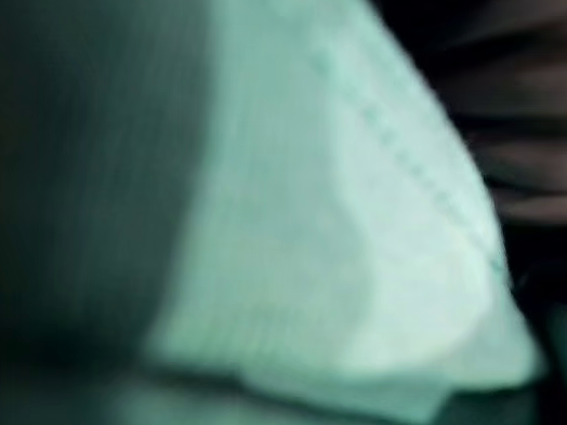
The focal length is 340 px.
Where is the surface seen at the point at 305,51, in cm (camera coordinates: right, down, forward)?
(0.3, -2.3, 4.9)

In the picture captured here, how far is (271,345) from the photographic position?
46 millimetres

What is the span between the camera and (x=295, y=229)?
49 mm

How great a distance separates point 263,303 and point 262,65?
0.107ft

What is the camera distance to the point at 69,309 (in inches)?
1.59

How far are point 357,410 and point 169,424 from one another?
1.05 inches

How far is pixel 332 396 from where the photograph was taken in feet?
0.16

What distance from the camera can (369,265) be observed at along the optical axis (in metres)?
0.05

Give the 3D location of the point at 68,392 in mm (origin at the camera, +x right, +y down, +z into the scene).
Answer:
(-23, 20, 39)

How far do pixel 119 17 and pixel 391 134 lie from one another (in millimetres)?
41

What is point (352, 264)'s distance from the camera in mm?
50

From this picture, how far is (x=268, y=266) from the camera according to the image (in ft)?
0.15

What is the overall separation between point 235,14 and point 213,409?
0.05 meters

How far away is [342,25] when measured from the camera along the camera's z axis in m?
0.05

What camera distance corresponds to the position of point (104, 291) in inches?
1.63

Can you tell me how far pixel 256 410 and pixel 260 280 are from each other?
17mm

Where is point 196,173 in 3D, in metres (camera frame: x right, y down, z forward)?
(-0.011, -0.005, 0.046)

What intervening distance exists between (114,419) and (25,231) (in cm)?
2.3
